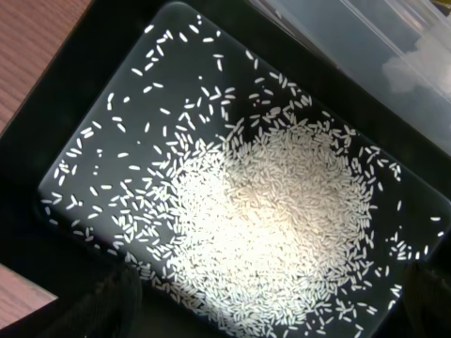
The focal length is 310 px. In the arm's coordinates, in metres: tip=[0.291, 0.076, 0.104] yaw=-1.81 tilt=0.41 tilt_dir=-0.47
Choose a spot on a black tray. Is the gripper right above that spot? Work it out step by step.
Black tray: pixel (7, 233)
Spot straight below the gripper: (252, 210)
Error right in the image ≈ -0.140 m
Error up in the image ≈ -0.008 m
Image right, in the arm's axes = (cos(yaw), sin(yaw)) = (cos(-1.81), sin(-1.81)) = (-0.237, -0.972)
Image up, in the arm's axes = (-sin(yaw), cos(yaw)) = (0.972, -0.237)
Move = error right * image right + error up * image up = -0.140 * (-0.237, -0.972) + (-0.008) * (0.972, -0.237) = (0.025, 0.138) m
Target = tip + move = (0.291, 0.076) + (0.025, 0.138) = (0.316, 0.214) m
Length of the move = sqrt(0.025^2 + 0.138^2) = 0.140 m
Lined up (within 0.02 m)? 0.140 >= 0.02, so no
